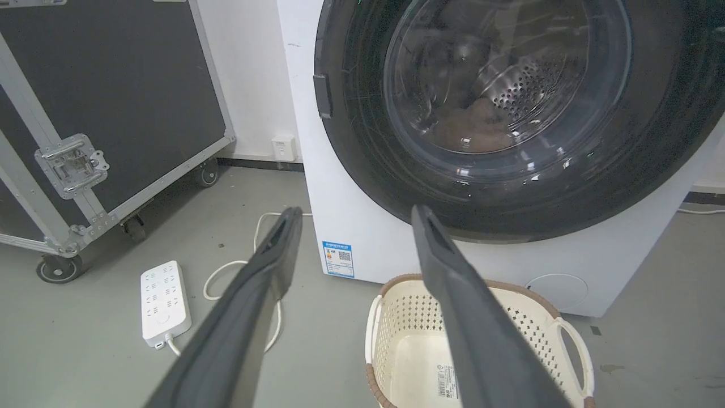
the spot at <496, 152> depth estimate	0.45 meters
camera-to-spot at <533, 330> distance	0.48 meters
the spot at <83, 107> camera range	0.65 meters
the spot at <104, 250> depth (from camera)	0.88 meters
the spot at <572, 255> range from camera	0.49 meters
